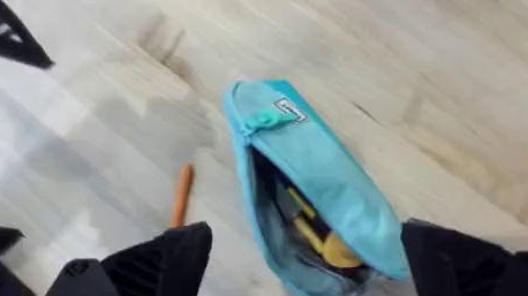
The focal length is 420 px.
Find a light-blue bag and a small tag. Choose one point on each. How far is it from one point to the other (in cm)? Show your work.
Light-blue bag: pixel (279, 128), depth ≈ 36.5 cm
Small tag: pixel (284, 104), depth ≈ 39.4 cm
Offset in the image plane ≈ 2.8 cm
Depth offset = 39.4 - 36.5 = 2.9 cm
Straight-line distance = sqrt(offset in the image plane^2 + depth offset^2) = sqrt(2.8^2 + 2.9^2) = 4.0 cm
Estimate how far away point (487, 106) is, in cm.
42.0
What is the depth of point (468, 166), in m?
0.418
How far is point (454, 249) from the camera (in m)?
0.152
